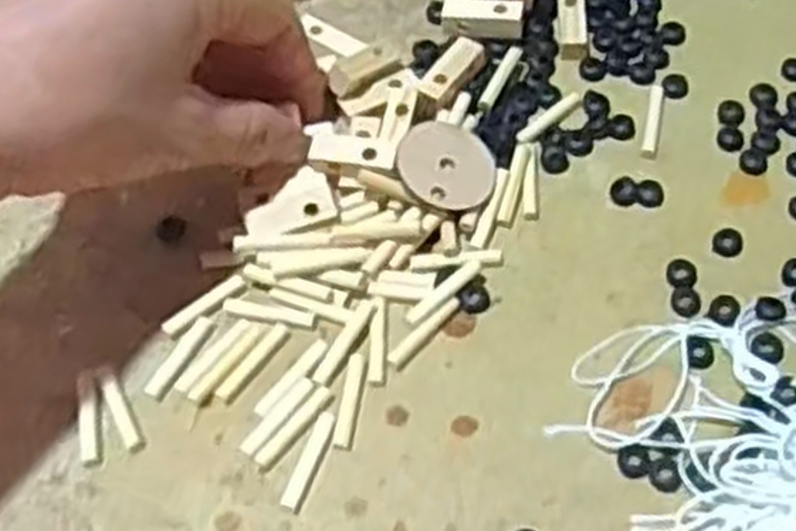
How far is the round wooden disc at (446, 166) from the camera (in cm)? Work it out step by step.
Opposite edges: (394, 166), (496, 166)
Physical size ≈ 3.5 cm
Apparent size = 496 - 394 = 102 px
Focal length ≈ 1090 px
Depth = focal length × physical size / apparent size = 1090 × 3.5 / 102 = 37.4 cm
